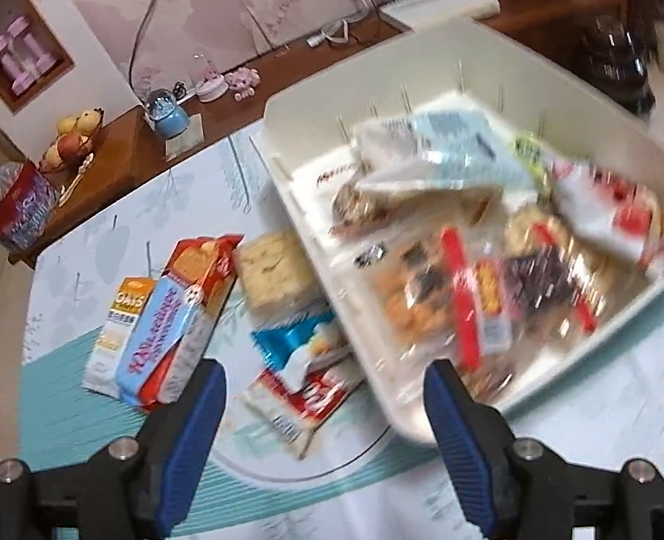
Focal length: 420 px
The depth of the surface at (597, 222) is 220 millimetres.
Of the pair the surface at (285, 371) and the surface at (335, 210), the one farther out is the surface at (335, 210).
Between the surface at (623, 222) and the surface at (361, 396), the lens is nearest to the surface at (623, 222).
